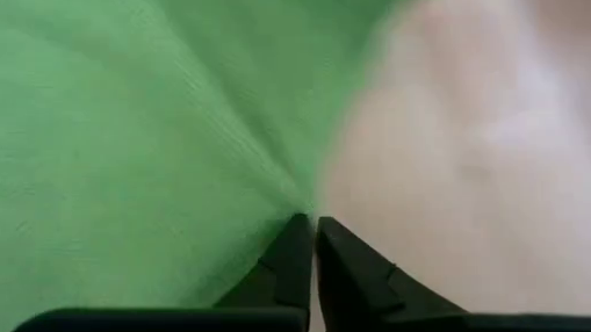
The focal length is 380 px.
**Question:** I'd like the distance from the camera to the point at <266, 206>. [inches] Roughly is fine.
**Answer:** The point at <266, 206> sits 4 in from the camera.

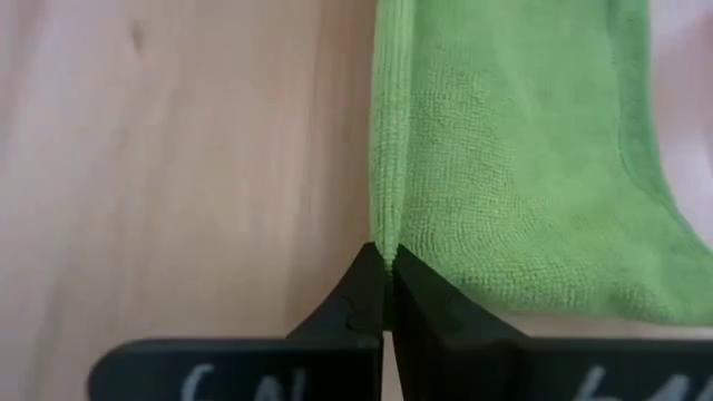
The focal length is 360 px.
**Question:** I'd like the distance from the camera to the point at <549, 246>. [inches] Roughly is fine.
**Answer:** The point at <549, 246> sits 6 in from the camera.

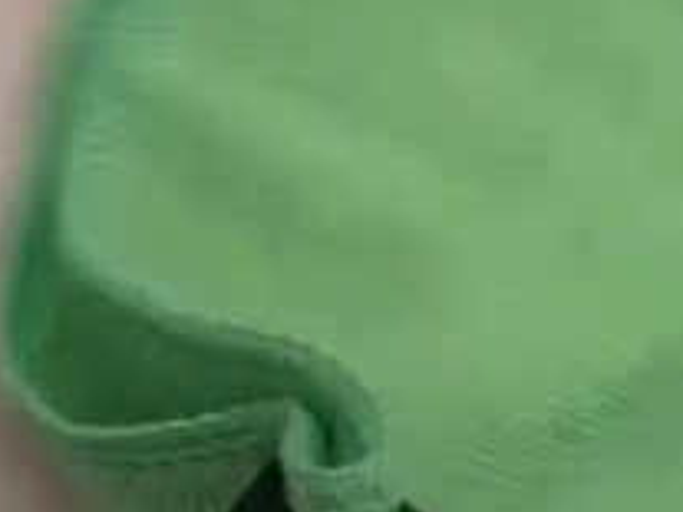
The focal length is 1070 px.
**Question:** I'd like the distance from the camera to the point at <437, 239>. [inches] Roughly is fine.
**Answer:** The point at <437, 239> sits 6 in from the camera.

